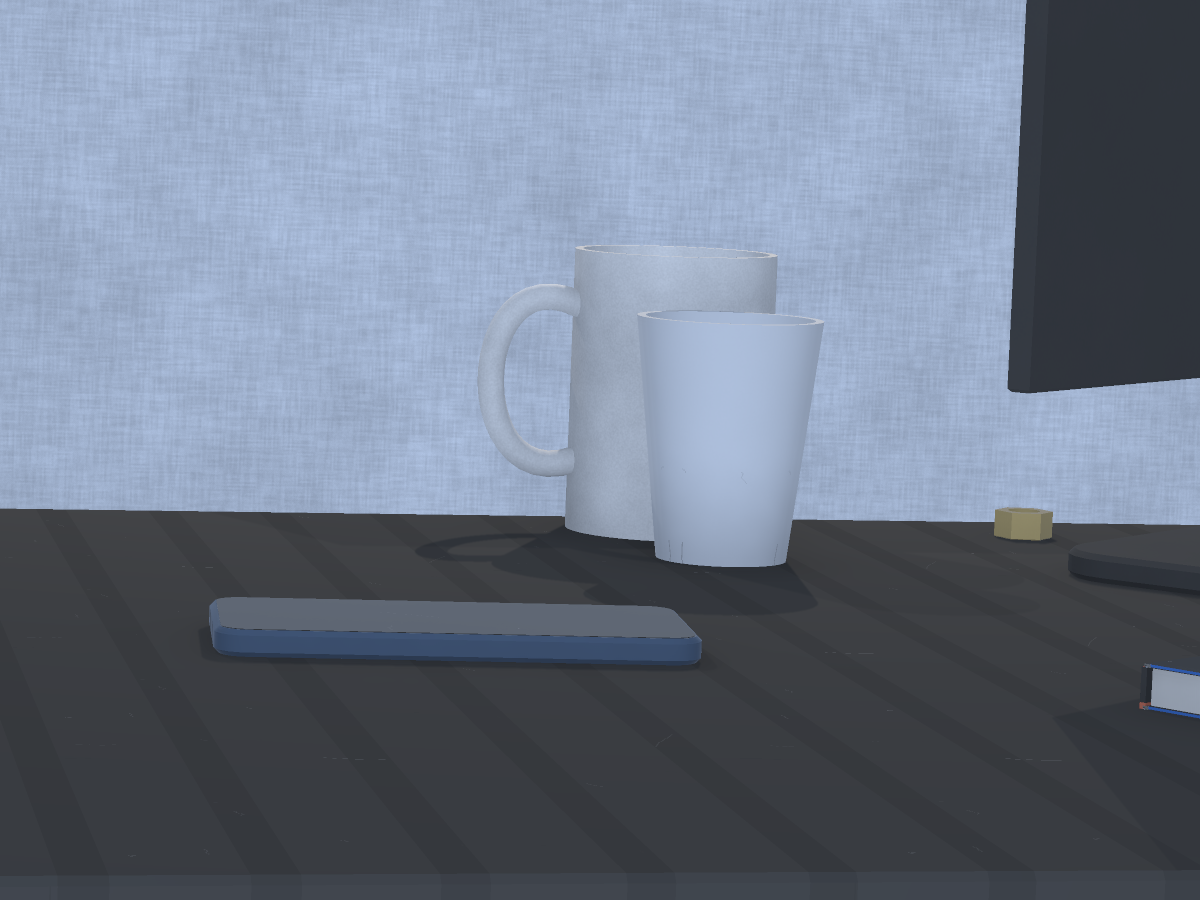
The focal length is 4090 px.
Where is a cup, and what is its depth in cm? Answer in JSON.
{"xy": [726, 431], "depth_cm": 143.5}
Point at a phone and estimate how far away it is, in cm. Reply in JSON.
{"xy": [451, 631], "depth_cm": 121.0}
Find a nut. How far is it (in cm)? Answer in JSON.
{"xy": [1023, 523], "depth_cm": 155.9}
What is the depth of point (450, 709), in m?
1.121
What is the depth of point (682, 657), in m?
1.214
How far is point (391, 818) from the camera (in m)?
0.964
